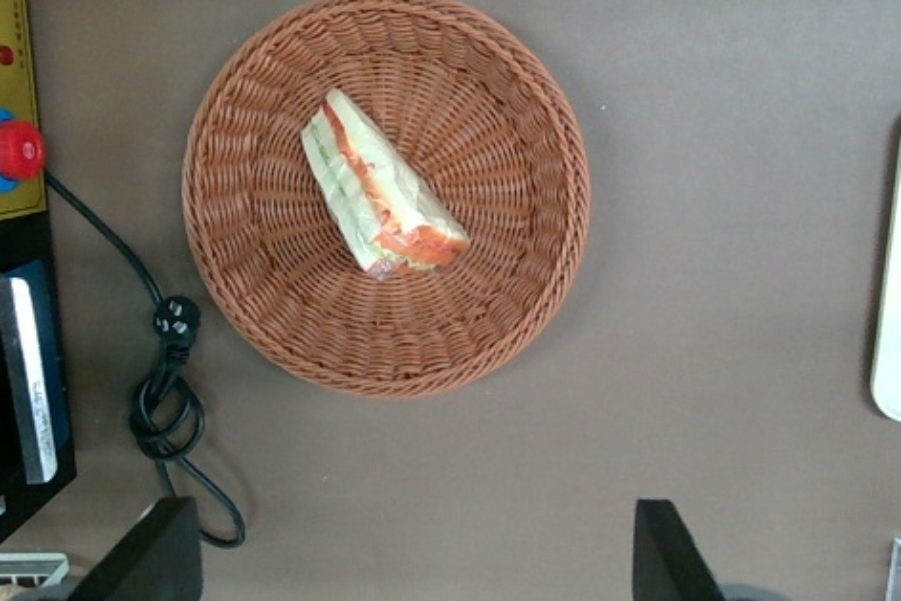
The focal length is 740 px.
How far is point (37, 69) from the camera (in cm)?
56.6
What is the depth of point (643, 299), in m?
0.599
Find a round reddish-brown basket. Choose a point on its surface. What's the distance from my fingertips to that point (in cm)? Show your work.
Where the fingertips would meet: pixel (422, 511), depth ≈ 16.3 cm
Round reddish-brown basket: pixel (458, 92), depth ≈ 55.4 cm
Forward = object depth - fingertip depth = 55.4 - 16.3 = 39.1 cm
Right of the fingertips ≈ -0.3 cm
Down from the fingertips ≈ -18.8 cm
Total distance = √(forward² + right² + down²) = √(39.1² + (-0.3)² + (-18.8)²) = 43.4 cm
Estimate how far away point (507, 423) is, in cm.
62.2
